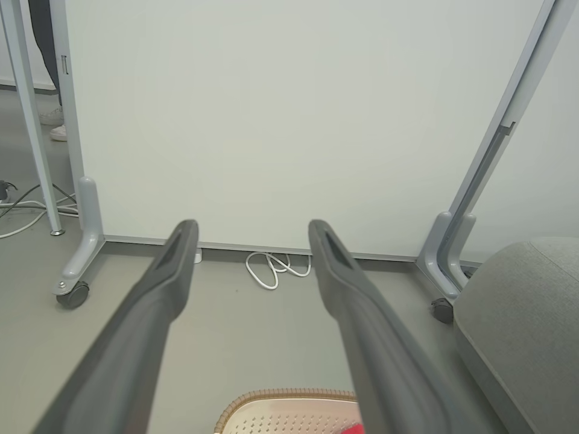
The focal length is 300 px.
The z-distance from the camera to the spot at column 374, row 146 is 28.3 in.
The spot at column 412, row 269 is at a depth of 39.9 in.
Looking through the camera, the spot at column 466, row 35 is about 24.5 in away.
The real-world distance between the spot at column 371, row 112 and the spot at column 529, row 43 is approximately 14.6 in.
